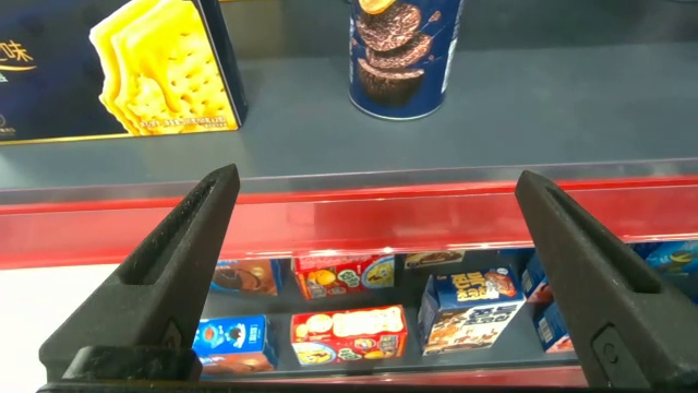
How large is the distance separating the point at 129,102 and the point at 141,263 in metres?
0.177

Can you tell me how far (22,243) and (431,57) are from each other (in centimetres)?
27.2

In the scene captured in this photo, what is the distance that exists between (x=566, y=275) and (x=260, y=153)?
0.179 metres

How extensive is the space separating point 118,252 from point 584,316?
243 millimetres

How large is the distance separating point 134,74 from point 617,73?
13.11 inches

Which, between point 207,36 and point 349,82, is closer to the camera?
point 207,36

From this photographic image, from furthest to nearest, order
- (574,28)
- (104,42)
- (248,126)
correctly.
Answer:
(574,28) > (248,126) > (104,42)

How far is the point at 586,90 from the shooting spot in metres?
0.253

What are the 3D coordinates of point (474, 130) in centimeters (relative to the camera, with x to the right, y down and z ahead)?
(8.3, -4.6, 23.2)

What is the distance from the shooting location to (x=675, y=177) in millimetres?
213

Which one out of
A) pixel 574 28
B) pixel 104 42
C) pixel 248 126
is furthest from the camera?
pixel 574 28

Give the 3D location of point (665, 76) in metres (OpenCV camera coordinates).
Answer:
(0.234, -0.091, 0.260)

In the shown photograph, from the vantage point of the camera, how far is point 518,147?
22.1 cm

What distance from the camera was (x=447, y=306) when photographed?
0.375 metres

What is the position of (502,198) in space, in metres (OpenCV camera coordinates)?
(0.091, -0.002, 0.210)

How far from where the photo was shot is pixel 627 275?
0.084 m

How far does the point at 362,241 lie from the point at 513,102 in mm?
144

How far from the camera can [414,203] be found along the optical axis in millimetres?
211

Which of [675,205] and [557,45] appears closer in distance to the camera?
[675,205]

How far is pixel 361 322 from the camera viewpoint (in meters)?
0.415

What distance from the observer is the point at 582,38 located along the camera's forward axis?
0.968 ft

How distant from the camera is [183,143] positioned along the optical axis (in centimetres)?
23.1
